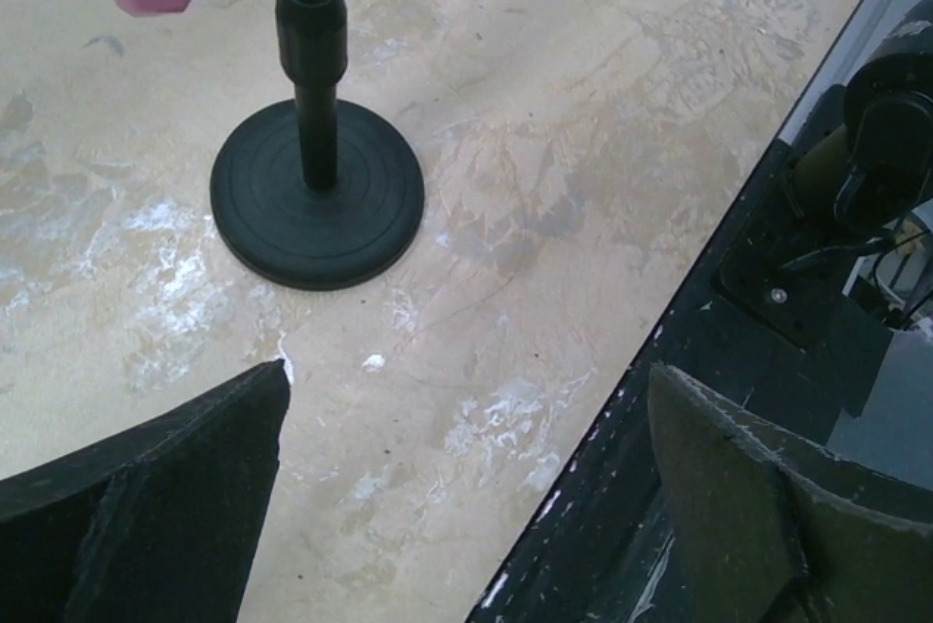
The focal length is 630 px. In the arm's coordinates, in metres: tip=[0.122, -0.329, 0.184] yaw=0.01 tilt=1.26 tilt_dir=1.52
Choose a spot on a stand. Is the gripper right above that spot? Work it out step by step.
Stand: pixel (315, 180)
Spot straight below the gripper: (410, 467)
Gap right in the picture ≈ -0.058 m
Gap up in the picture ≈ 0.131 m
Picture right, in the arm's axes = (cos(yaw), sin(yaw)) = (cos(0.01), sin(0.01)) = (1.000, 0.010)
Picture up, in the arm's axes = (-sin(yaw), cos(yaw)) = (-0.010, 1.000)
Move = gap right × picture right + gap up × picture up = -0.058 × (1.000, 0.010) + 0.131 × (-0.010, 1.000) = (-0.059, 0.130) m
Goal = tip + move = (0.122, -0.329) + (-0.059, 0.130) = (0.063, -0.199) m
Length of the move = √((-0.059)² + 0.130²) = 0.143 m
Lined up (within 0.02 m)? 0.143 ≥ 0.02, so no
